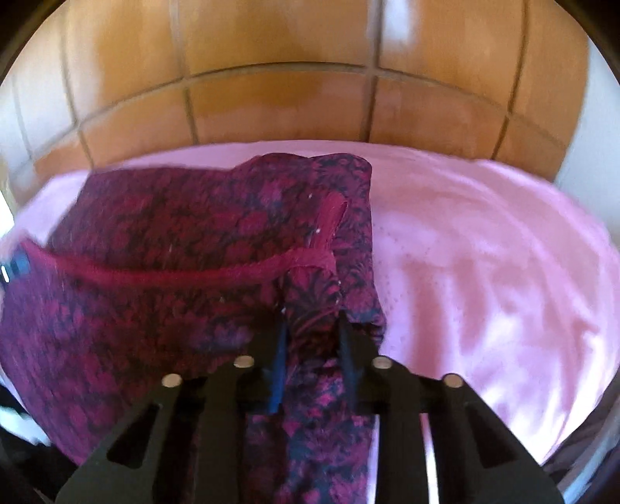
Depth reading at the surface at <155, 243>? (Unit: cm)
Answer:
About 18.1 centimetres.
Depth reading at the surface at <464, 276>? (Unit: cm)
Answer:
About 20.3 centimetres.
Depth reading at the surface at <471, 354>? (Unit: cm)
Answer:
About 15.2 centimetres.
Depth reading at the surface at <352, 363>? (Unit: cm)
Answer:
About 7.9 centimetres.
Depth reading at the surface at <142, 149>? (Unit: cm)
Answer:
About 44.9 centimetres.
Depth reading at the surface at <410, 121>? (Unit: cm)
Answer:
About 43.7 centimetres.
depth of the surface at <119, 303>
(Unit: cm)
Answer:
I'd say 14.7 centimetres.
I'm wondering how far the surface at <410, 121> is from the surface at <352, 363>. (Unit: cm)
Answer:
Around 54.3 centimetres.
